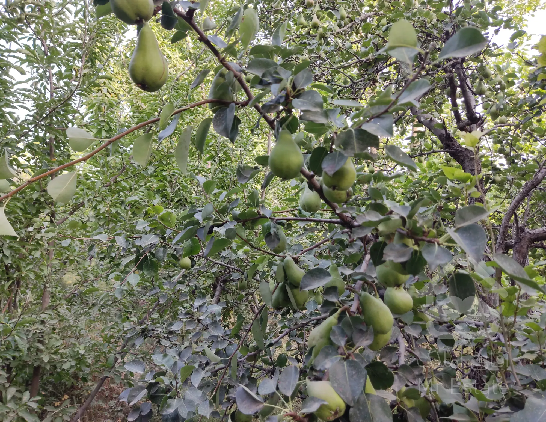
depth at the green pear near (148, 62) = 22in.
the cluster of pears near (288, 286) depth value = 31in.
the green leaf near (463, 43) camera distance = 20in.
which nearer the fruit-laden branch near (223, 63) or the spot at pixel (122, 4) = The spot at pixel (122, 4).
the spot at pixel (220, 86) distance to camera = 24in.
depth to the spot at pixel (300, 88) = 23in.
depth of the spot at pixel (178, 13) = 22in.
